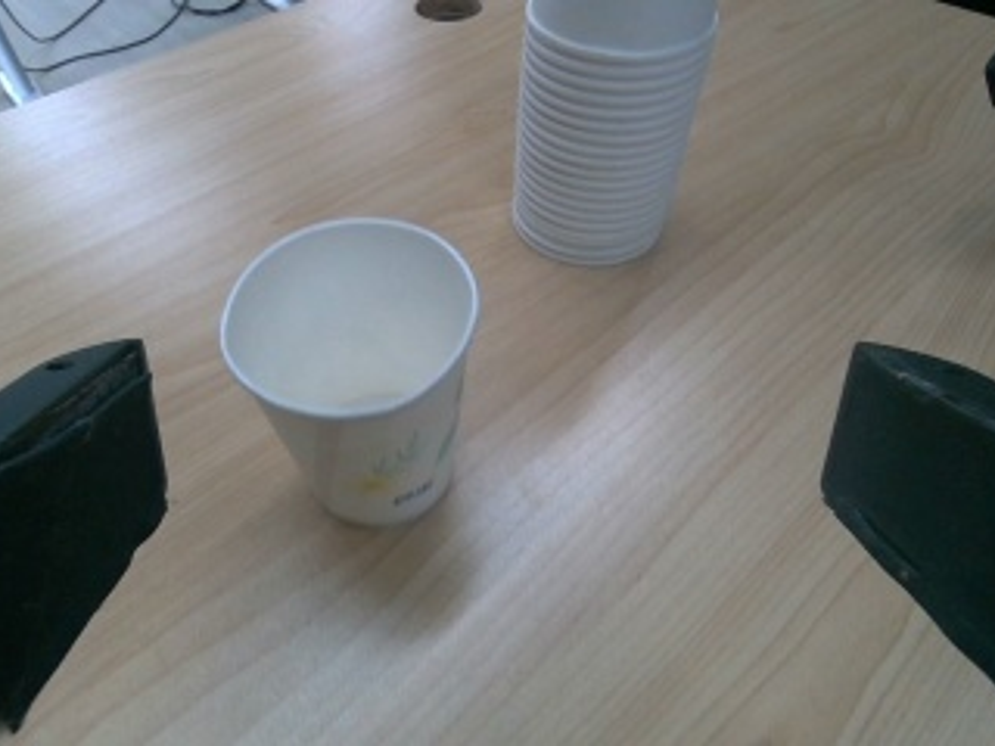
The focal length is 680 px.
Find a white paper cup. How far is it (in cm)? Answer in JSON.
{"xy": [352, 303], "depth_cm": 22.5}
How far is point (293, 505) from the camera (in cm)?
23.6
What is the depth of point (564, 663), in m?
0.200
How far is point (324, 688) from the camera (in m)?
0.198
